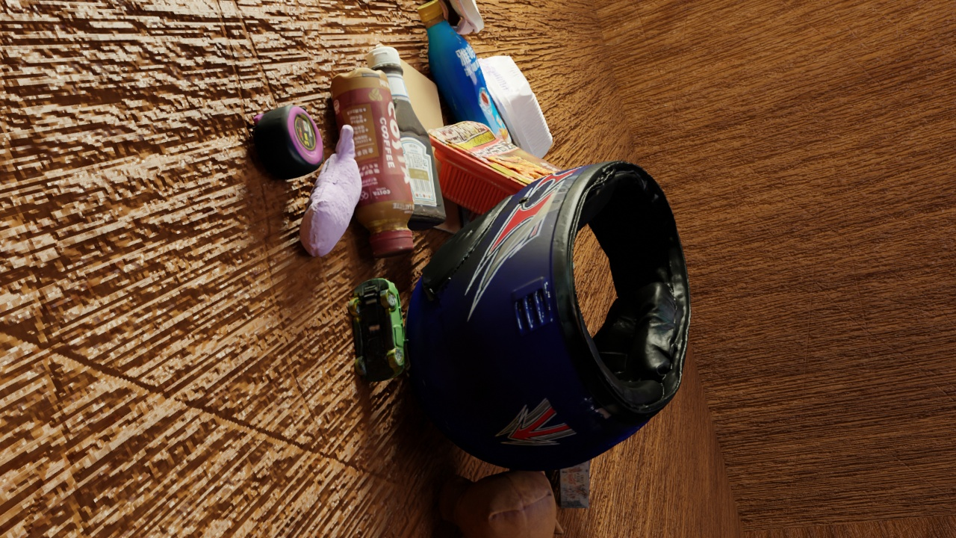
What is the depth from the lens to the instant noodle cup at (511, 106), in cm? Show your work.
Opposite edges: (493, 55), (543, 157)
Real span parallel to the image plane ≈ 17.3 cm
Span in pixels = √((543 - 493)² + (157 - 55)²) = 114 px
Focal length ≈ 690 px
Depth = focal length × real span / span in pixels = 690 × 17.3 / 114 = 104.7 cm
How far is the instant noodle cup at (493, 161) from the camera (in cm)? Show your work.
Opposite edges: (428, 131), (559, 169)
Real span parallel to the image plane ≈ 16.7 cm
Span in pixels = √((559 - 428)² + (169 - 131)²) = 136 px
Depth = focal length × real span / span in pixels = 690 × 16.7 / 136 = 84.7 cm
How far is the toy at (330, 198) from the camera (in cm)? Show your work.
Opposite edges: (352, 127), (303, 247)
Real span parallel to the image plane ≈ 10.9 cm
Span in pixels = √((352 - 303)² + (247 - 127)²) = 130 px
Depth = focal length × real span / span in pixels = 690 × 10.9 / 130 = 57.9 cm
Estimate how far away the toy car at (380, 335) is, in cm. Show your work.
Opposite edges: (371, 279), (383, 381)
Real span parallel to the image plane ≈ 9.1 cm
Span in pixels = √((383 - 371)² + (381 - 279)²) = 103 px
Depth = focal length × real span / span in pixels = 690 × 9.1 / 103 = 61.0 cm
